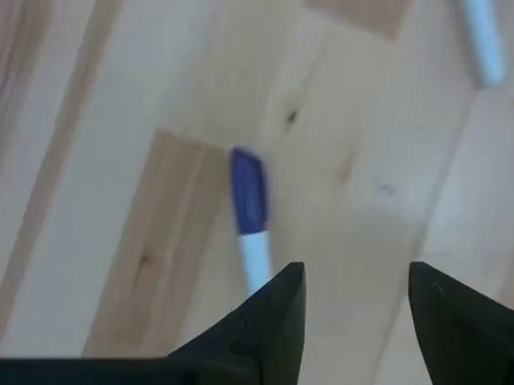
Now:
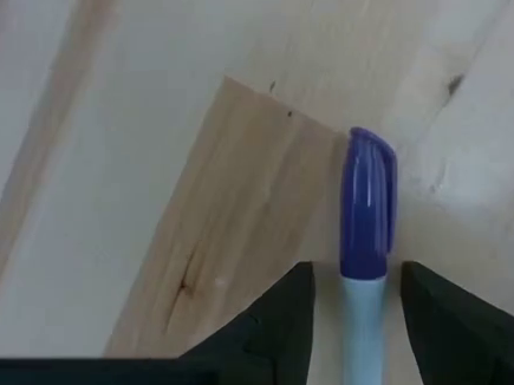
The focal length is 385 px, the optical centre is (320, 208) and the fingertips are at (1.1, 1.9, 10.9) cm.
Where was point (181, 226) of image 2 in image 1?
[139, 223]
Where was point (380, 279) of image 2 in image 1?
[261, 234]
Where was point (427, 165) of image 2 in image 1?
[282, 170]
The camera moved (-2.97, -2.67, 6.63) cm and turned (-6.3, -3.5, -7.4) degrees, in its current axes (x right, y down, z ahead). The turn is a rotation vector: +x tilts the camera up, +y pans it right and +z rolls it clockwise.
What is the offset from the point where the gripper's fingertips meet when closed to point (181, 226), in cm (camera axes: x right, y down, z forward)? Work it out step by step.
Match in image 1: (139, 223)
Lens distortion: small
Without the rotation = (139, 223) rotated by (6.3, 3.5, 7.4) degrees = (168, 159)
Shift in y = 159 − 226 = -67 px
Pixels from centre = 159 − 208 = -49 px
Depth = (focal length × move down − pixels from centre × move ahead) / shift = (385 × (-2.67) − (-49) × 6.63) / (-67) = (-1027.95 − (-324.87)) / (-67) = -703.08 / (-67) = 10.5 cm
Right of the camera = (x − centre x) × depth / focal length = (181 − 320) × 10.5 / 385 = -3.8 cm
Down from the camera = (y − centre y) × depth / focal length = (226 − 208) × 10.5 / 385 = 0.5 cm
Offset = (right, down, depth) − fingertips = (-3.8, 0.5, 10.5) − (1.1, 1.9, 10.9) = (-4.9, -1.4, -0.4) cm
Between the fingers? maybe
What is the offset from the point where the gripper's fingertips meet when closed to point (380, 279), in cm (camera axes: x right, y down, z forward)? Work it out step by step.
Match in image 1: (261, 234)
Lens distortion: small
Without the rotation = (261, 234) rotated by (6.3, 3.5, 7.4) degrees = (285, 185)
Shift in x = 285 − 380 = -95 px
Pixels from centre = 285 − 320 = -35 px
Depth = (focal length × move right − pixels from centre × move ahead) / shift = (385 × (-2.97) − (-35) × 6.63) / (-95) = (-1143.45 − (-232.05)) / (-95) = -911.4 / (-95) = 9.6 cm
Right of the camera = (x − centre x) × depth / focal length = (380 − 320) × 9.6 / 385 = 1.5 cm
Down from the camera = (y − centre y) × depth / focal length = (279 − 208) × 9.6 / 385 = 1.8 cm
Offset = (right, down, depth) − fingertips = (1.5, 1.8, 9.6) − (1.1, 1.9, 10.9) = (0.4, -0.1, -1.3) cm
Between the fingers? yes
